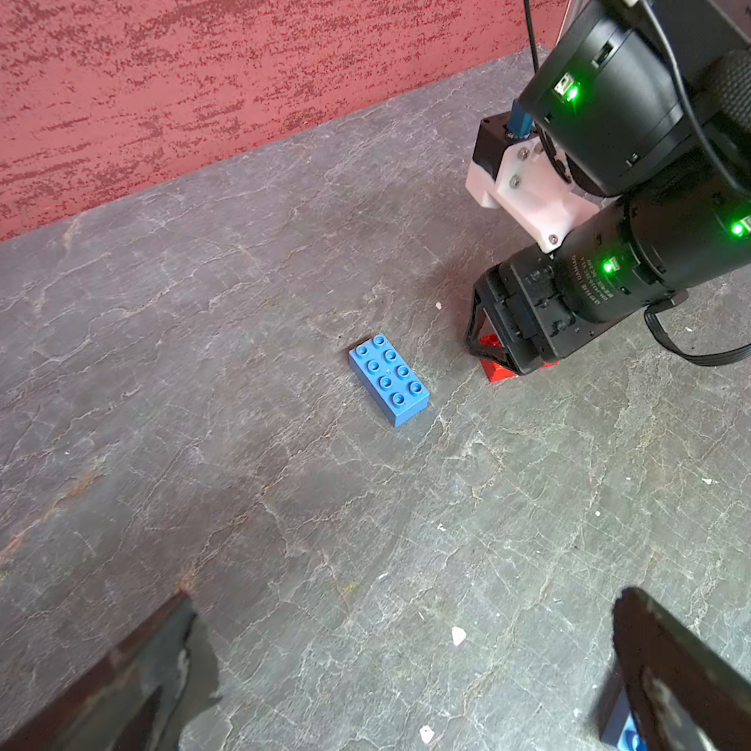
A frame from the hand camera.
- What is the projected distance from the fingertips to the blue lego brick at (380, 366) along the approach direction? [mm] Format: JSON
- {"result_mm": 225}
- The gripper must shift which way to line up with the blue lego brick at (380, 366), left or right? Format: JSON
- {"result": "left"}
